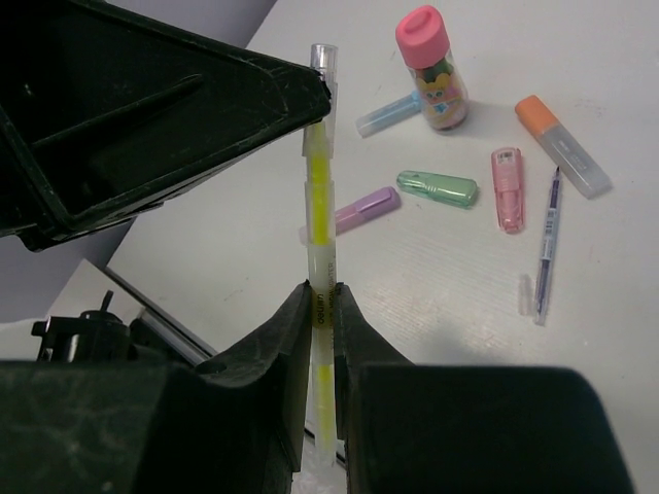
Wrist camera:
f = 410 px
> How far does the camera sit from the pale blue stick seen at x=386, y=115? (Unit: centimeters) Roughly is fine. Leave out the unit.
47
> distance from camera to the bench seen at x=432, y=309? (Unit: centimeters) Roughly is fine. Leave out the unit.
37
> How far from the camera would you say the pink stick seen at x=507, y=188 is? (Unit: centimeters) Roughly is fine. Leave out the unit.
37
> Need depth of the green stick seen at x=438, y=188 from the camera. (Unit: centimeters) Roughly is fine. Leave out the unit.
40
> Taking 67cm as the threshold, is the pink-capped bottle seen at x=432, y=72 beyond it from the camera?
no
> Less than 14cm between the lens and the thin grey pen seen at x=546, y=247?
no
